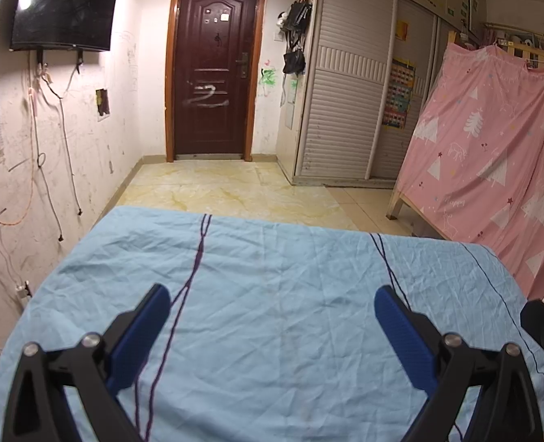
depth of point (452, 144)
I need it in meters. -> About 1.255 meters.
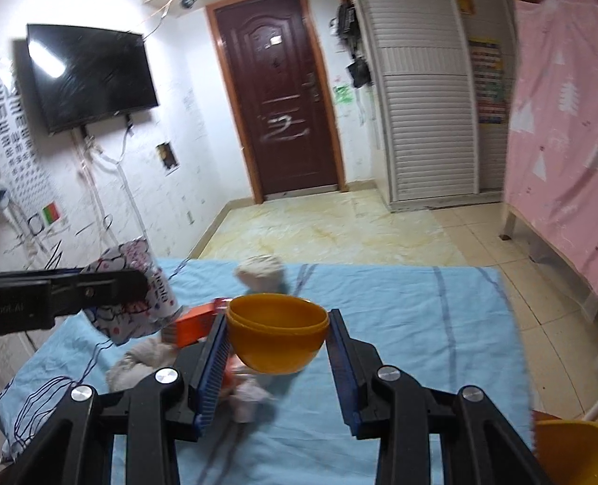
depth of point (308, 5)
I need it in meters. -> About 1.872 meters.
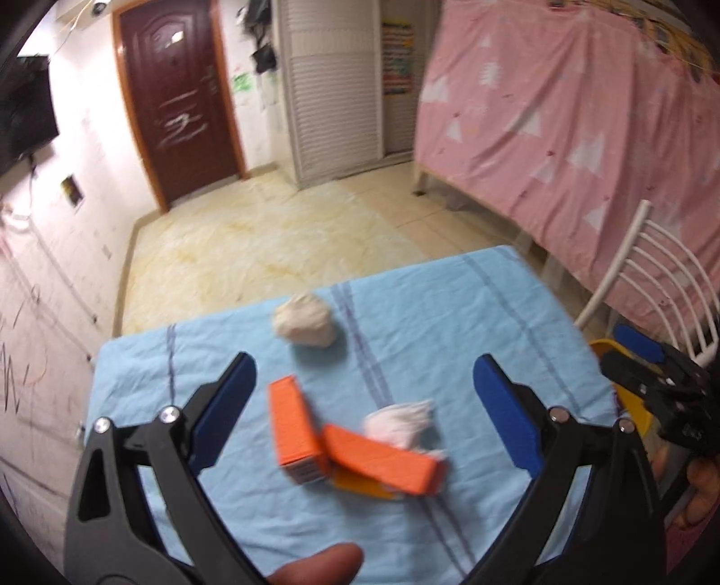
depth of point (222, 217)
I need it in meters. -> About 1.849 meters.
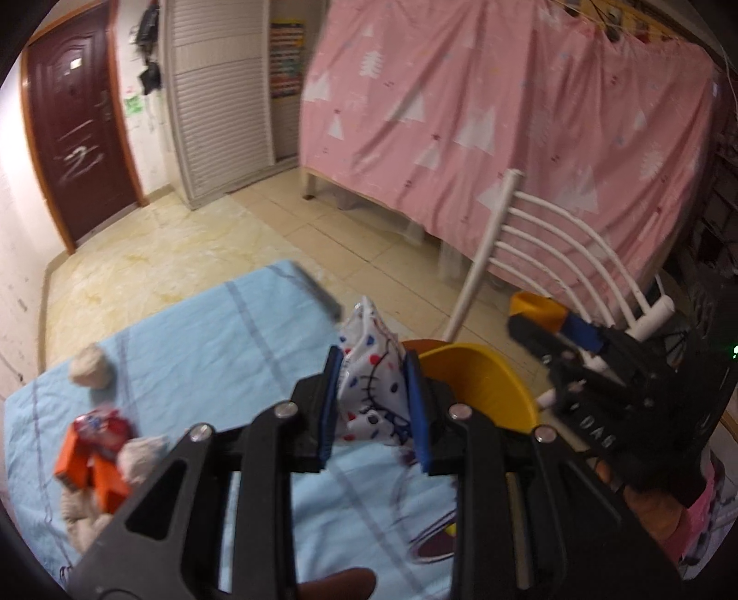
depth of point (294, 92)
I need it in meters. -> About 1.837 meters.
